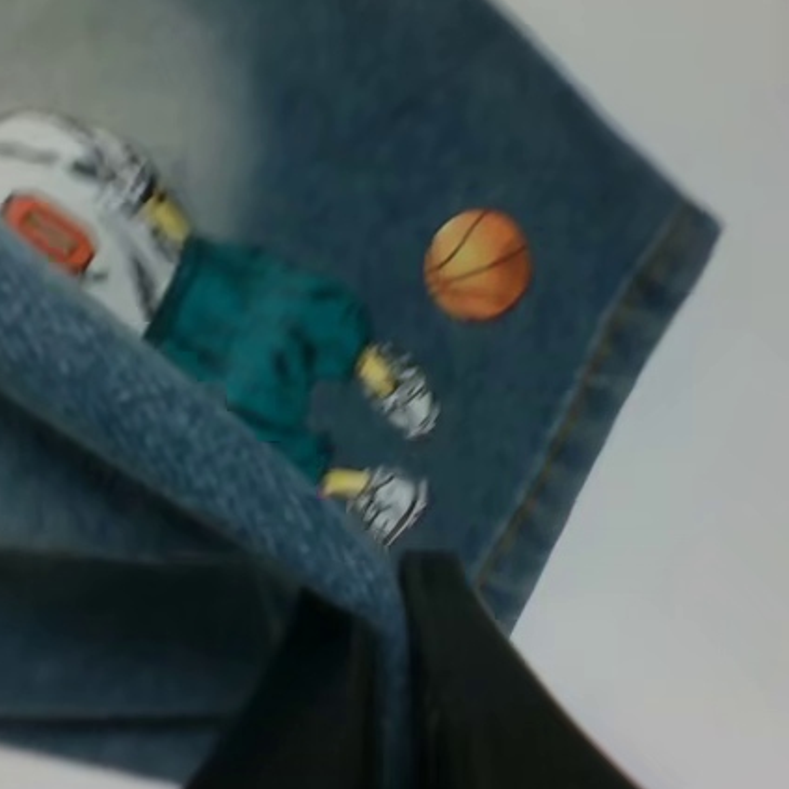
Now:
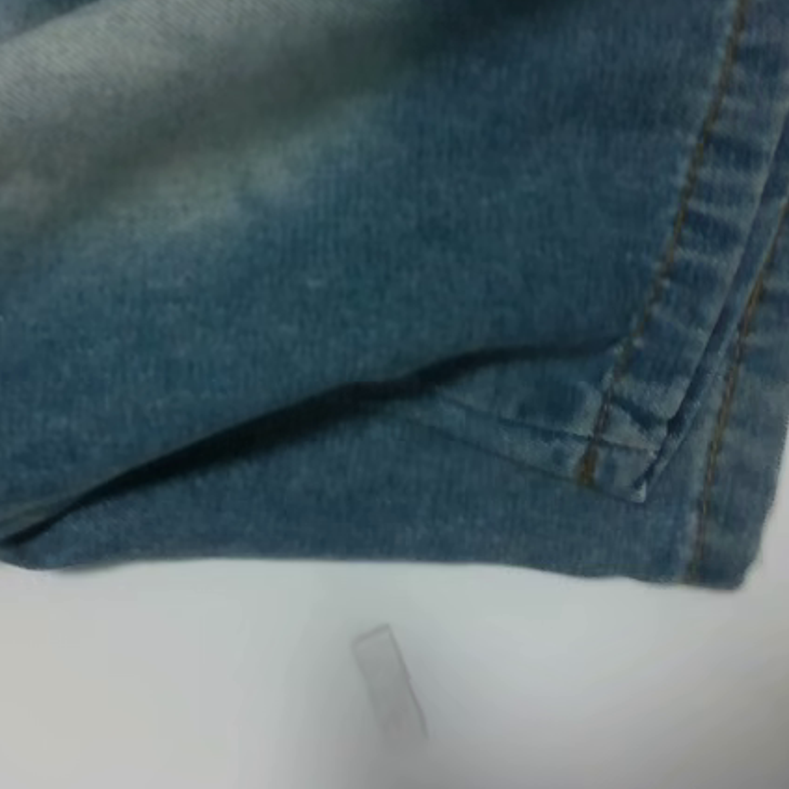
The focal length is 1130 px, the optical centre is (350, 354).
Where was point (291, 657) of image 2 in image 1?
out of view
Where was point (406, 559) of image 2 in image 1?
[115, 767]
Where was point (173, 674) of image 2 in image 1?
out of view
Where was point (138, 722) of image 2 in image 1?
out of view
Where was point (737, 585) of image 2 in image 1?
out of view
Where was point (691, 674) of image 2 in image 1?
out of view
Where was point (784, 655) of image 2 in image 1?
out of view
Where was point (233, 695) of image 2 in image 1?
out of view
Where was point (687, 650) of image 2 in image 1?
out of view
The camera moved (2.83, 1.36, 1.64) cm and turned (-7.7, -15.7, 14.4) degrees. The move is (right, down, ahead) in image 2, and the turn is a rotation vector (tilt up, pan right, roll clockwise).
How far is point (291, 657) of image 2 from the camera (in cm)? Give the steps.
In image 1: out of view, so can't triangulate
Depth: about 27.0 cm
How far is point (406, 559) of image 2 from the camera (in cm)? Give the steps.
In image 1: (115, 767)
Lens distortion: small
Without the rotation = (115, 767) rotated by (7.7, 15.7, -14.4) degrees = (514, 605)
Parallax in x = 514 - 406 = 108 px
Pixels from centre = 514 - 350 = 164 px
Depth = (focal length * move right - pixels from centre * move ahead) / parallax = (1130 * 2.83 - 164 * 1.64) / 108 = (3197.9 - 268.96) / 108 = 2928.94 / 108 = 27.1 cm
